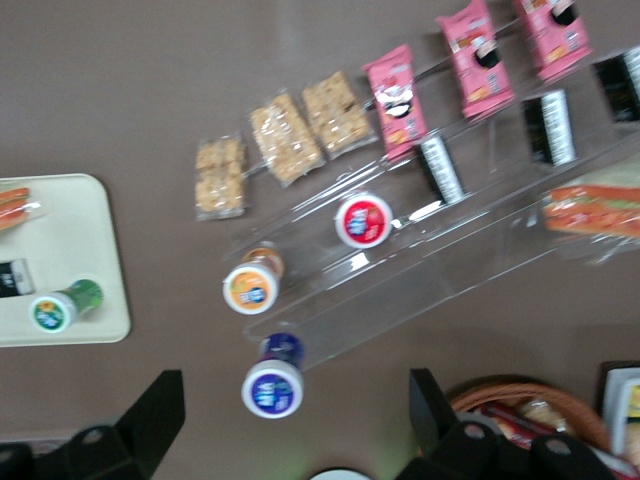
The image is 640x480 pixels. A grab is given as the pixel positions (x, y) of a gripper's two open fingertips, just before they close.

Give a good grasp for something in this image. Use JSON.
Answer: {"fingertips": [[329, 228], [395, 202]]}

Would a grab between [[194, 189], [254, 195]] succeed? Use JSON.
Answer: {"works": true}

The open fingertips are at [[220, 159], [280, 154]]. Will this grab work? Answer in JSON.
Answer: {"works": false, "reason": "finger_hits_object"}

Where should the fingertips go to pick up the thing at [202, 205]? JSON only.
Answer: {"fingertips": [[192, 178], [252, 175]]}

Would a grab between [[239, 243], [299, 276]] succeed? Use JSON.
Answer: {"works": false, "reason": "slips"}

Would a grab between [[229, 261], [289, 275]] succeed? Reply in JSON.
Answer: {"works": true}

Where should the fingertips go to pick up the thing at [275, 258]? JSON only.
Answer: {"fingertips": [[227, 263], [284, 298]]}

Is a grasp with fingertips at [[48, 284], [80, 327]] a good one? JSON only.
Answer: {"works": true}

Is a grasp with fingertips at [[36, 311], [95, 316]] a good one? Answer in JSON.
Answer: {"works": true}

